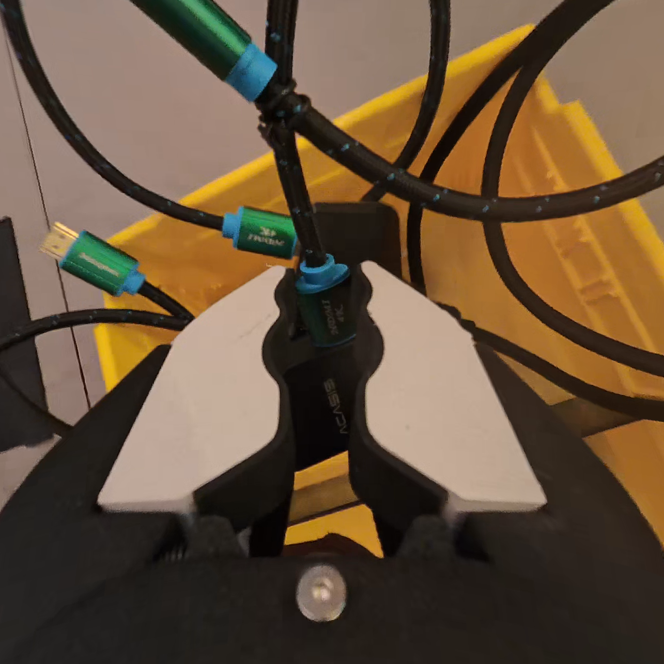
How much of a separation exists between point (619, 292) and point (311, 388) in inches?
4.74

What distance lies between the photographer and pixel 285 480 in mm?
78

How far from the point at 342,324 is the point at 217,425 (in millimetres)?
72

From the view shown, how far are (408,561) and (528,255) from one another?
19.9 cm

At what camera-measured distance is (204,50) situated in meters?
0.088

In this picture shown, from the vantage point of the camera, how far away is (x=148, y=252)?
199 millimetres

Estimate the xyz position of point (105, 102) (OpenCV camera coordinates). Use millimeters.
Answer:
(-186, -189, 324)

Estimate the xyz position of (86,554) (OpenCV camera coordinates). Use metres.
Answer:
(-0.033, 0.030, 0.058)

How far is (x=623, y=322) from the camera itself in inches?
6.39

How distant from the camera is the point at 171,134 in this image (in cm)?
30.6

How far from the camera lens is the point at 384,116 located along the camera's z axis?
16.3cm

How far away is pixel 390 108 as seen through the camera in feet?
0.524

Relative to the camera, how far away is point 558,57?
0.783 ft

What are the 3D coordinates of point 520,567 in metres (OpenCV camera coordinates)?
(0.025, 0.030, 0.057)

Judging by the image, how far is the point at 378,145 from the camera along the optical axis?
17.7 cm
